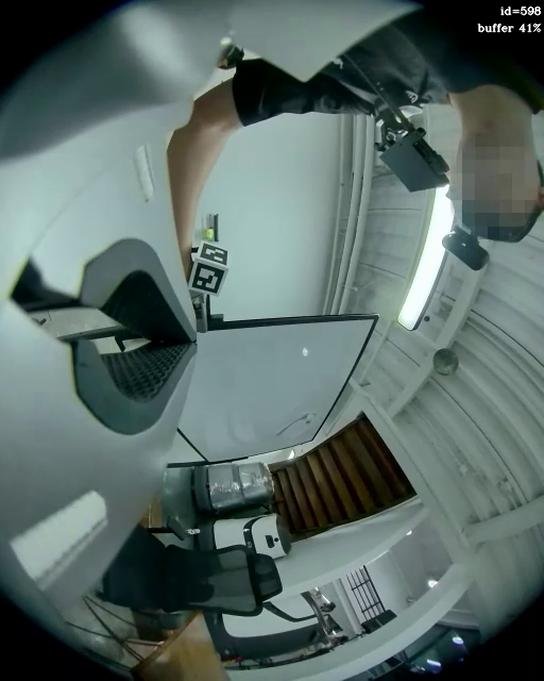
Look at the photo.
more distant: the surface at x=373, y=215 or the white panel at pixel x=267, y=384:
The surface at x=373, y=215
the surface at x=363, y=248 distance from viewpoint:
1.74 meters
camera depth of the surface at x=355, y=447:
1.74 meters
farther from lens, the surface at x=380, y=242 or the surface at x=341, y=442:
The surface at x=341, y=442
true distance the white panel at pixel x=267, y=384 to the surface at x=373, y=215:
2.24 meters
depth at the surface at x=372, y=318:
0.55 meters
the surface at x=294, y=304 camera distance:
2.25 meters
